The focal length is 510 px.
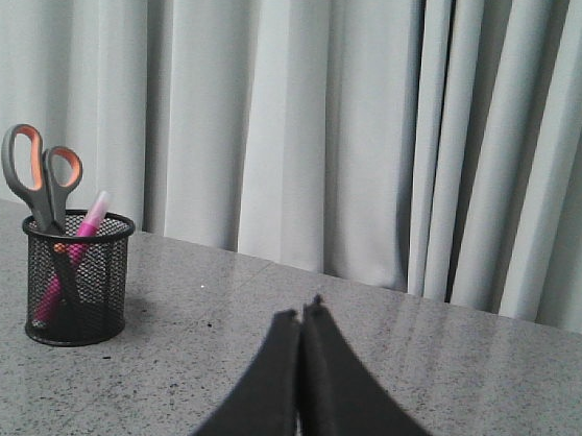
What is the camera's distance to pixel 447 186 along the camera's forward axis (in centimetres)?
63.0

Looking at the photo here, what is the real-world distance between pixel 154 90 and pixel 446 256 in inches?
18.77

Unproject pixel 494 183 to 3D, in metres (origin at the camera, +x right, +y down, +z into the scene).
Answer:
(0.249, -0.043, 0.620)

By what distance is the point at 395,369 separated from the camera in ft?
1.539

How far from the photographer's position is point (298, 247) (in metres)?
0.708

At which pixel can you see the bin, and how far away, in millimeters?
(78,283), 432 millimeters

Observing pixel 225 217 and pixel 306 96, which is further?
pixel 225 217

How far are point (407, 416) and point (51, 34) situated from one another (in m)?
0.857

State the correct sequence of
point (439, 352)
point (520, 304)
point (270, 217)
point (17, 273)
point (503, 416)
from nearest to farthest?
point (503, 416)
point (439, 352)
point (17, 273)
point (520, 304)
point (270, 217)

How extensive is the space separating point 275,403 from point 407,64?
0.616 m

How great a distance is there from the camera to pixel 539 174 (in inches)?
23.56

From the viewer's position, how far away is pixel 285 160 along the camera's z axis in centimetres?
67.8

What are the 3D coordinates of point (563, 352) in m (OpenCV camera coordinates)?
(0.292, 0.143, 0.546)

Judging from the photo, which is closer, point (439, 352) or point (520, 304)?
point (439, 352)

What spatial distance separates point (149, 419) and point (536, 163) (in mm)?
500

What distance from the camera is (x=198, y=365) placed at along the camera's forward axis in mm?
430

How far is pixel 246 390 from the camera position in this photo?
81 mm

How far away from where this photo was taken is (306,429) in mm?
91
